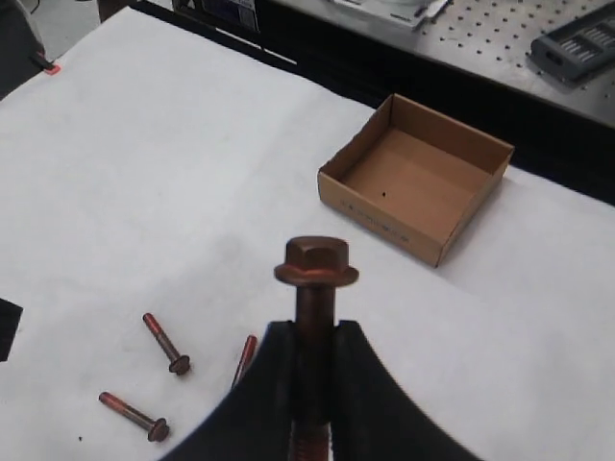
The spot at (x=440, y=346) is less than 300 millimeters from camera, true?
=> No.
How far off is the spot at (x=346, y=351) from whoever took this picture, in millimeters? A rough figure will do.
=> Roughly 97 millimeters.
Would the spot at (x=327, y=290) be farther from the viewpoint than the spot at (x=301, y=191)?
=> No.
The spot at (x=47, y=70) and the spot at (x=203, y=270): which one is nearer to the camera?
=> The spot at (x=203, y=270).
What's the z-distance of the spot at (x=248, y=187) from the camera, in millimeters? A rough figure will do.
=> Roughly 548 millimeters.
